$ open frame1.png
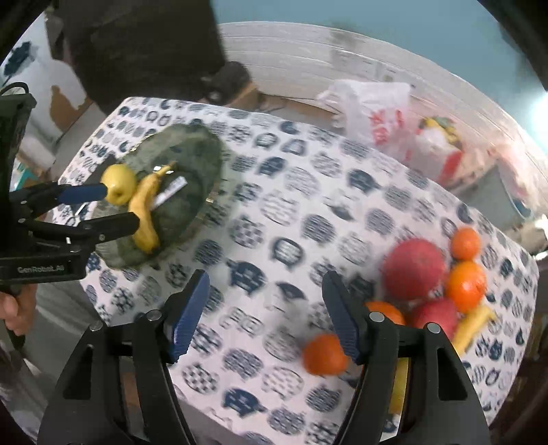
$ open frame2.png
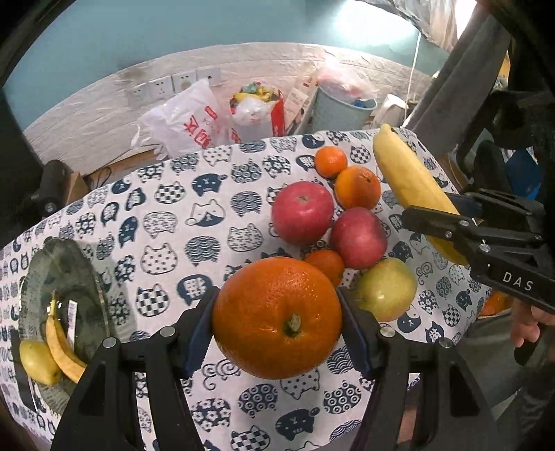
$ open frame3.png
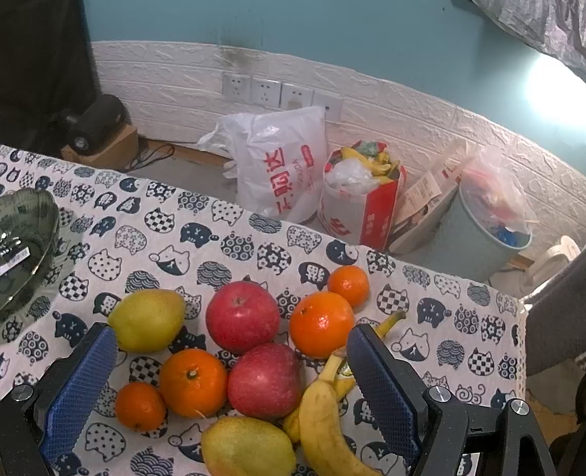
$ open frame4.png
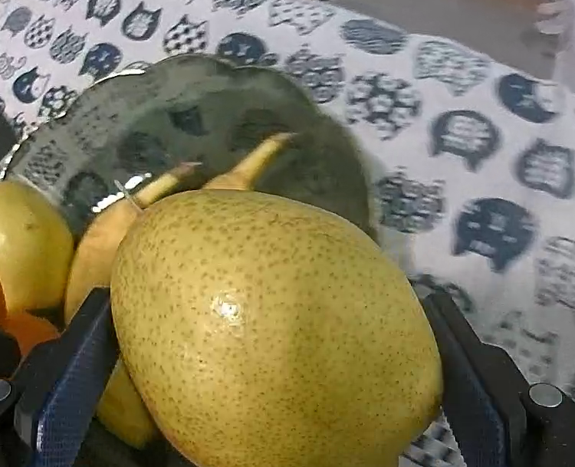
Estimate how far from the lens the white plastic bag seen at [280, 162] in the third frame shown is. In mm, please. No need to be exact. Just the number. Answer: 761
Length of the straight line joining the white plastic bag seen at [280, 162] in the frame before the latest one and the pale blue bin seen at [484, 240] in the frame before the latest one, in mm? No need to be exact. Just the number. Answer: 515
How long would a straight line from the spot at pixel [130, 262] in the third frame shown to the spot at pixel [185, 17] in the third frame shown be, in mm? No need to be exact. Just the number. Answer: 711
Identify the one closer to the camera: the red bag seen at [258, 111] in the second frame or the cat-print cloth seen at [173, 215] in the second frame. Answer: cat-print cloth
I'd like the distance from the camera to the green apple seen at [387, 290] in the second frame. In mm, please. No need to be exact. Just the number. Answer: 184
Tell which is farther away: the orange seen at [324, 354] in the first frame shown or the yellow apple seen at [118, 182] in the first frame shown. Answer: yellow apple
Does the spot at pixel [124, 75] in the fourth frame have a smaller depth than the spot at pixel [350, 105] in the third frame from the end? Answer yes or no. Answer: yes
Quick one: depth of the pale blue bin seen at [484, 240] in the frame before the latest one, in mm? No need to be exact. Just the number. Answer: 621
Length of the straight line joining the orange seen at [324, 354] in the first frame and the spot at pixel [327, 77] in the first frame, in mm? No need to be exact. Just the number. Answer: 834
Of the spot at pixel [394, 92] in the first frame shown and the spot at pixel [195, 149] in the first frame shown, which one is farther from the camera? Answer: spot at pixel [394, 92] in the first frame shown
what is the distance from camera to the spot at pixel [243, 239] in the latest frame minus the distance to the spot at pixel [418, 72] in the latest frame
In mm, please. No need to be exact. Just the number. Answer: -160
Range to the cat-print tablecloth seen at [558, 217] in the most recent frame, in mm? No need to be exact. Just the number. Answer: 198
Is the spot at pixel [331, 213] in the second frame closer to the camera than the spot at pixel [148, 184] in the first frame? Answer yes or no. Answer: yes
